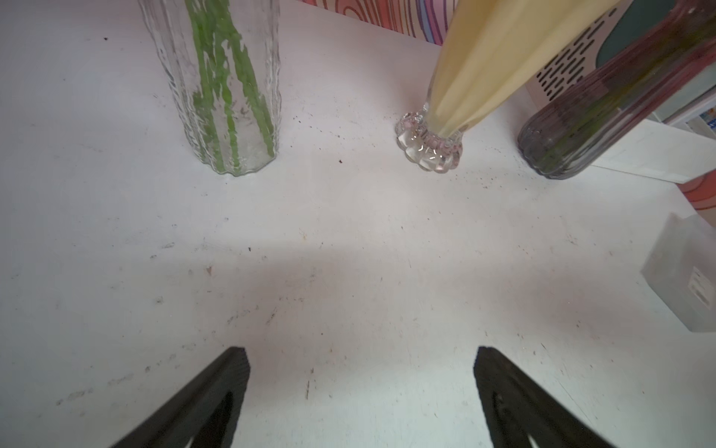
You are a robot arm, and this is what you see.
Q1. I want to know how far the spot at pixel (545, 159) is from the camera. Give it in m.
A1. Roughly 0.359 m.

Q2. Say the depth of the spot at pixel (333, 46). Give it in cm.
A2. Roughly 36.6 cm.

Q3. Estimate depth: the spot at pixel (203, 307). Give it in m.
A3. Roughly 0.178 m.

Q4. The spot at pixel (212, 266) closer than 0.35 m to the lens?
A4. Yes.

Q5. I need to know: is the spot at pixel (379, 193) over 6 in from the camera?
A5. Yes.

